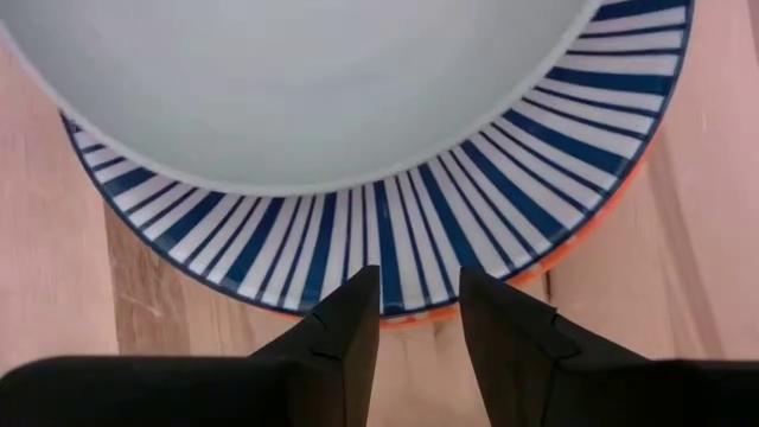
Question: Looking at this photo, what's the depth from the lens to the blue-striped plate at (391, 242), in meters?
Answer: Approximately 0.13m

